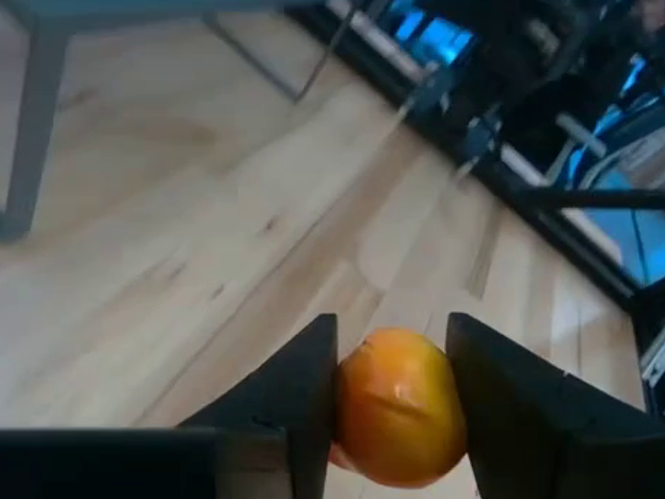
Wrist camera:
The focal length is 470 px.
I'm wondering how far the small orange fruit near (394, 407) is from the spot at pixel (35, 42). Report lengths in m. 0.171 m
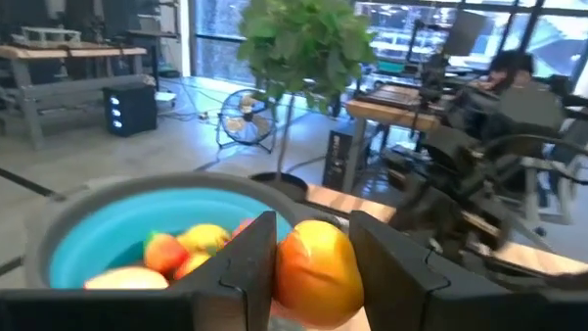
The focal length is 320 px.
I'm wondering how far the spot at pixel (18, 30) is from the orange-red fruit near (314, 269). Report lengths in m. 3.745 m
